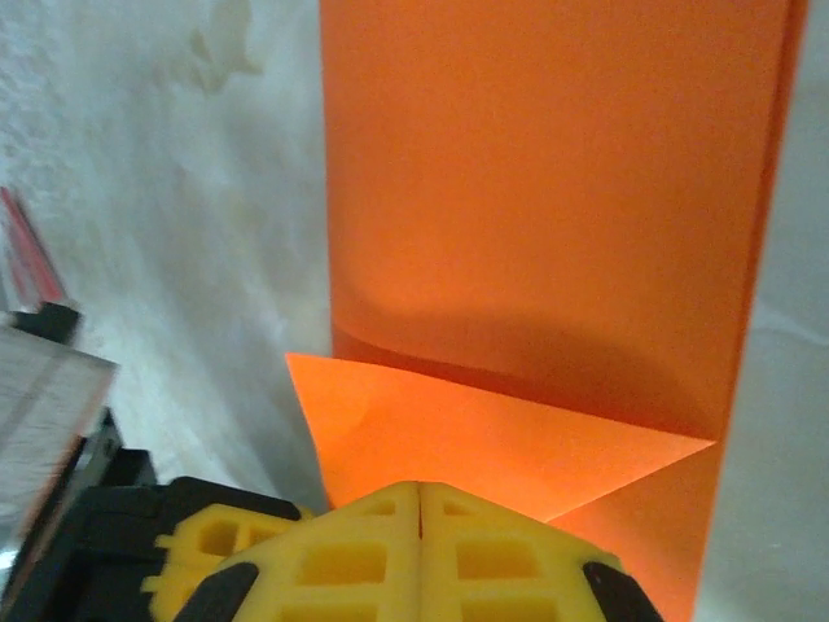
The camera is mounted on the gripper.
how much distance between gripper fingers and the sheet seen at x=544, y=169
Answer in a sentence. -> Distance from the claw tips to the sheet seen at x=544, y=169 is estimated at 2.6 in.
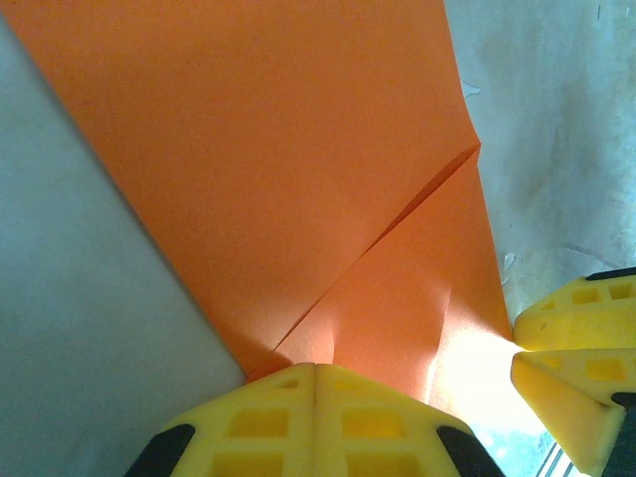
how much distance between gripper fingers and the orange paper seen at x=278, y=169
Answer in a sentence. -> Distance from the claw tips to the orange paper seen at x=278, y=169 is estimated at 2.0 in.
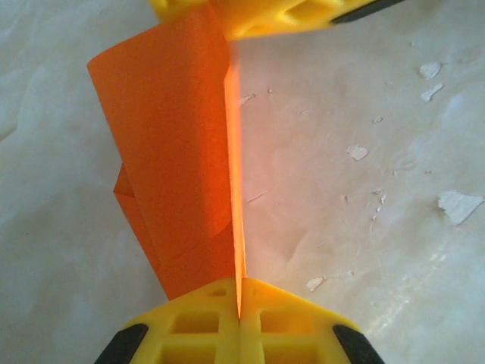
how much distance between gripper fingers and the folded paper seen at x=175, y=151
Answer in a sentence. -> Distance from the claw tips to the folded paper seen at x=175, y=151 is estimated at 2.4 in.
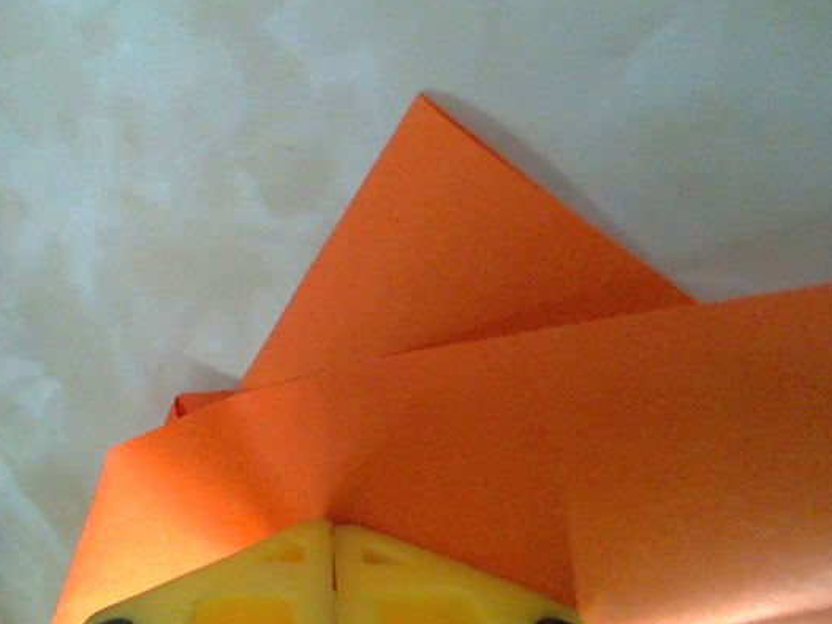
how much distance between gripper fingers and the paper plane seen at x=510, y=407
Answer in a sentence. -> Distance from the claw tips to the paper plane seen at x=510, y=407 is estimated at 1.6 in.
